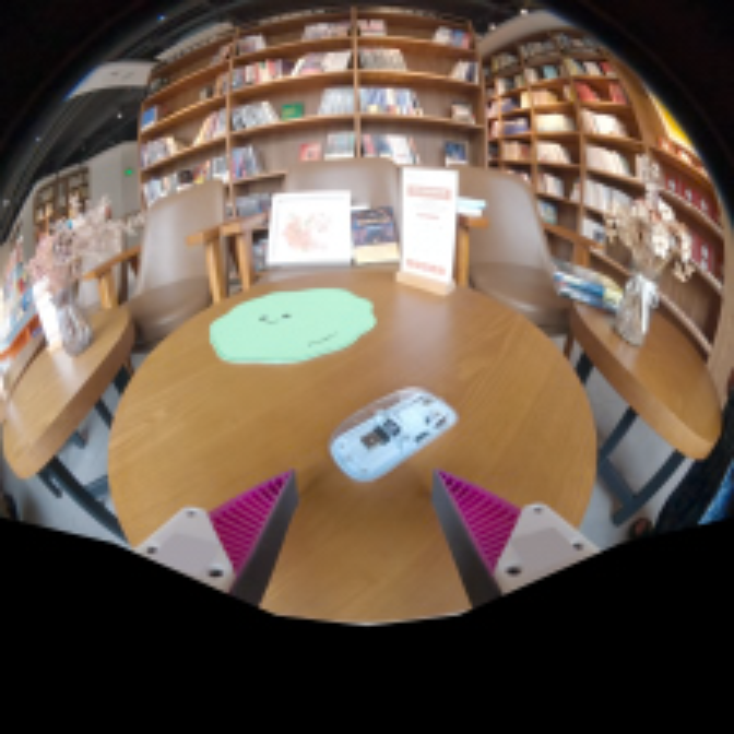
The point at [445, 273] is 3.5 cm above the table.
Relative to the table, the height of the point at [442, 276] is 2.8 cm.
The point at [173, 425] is 0.0 cm above the table.
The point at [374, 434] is 1.6 cm above the table.
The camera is 19.9 cm above the table.
